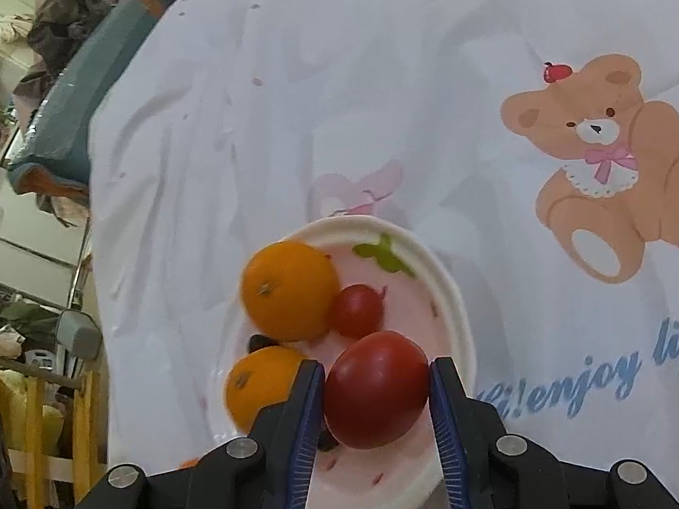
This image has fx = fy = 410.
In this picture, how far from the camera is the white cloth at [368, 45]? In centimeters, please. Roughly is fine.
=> 32 cm
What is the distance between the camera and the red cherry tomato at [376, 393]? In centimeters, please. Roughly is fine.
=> 11 cm
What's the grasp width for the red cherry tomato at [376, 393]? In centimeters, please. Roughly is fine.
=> 3 cm
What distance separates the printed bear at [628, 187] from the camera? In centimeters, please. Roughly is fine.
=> 17 cm
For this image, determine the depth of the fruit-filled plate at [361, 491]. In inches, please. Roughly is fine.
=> 8 in
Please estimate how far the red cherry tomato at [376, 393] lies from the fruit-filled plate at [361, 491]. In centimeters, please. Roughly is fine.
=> 13 cm
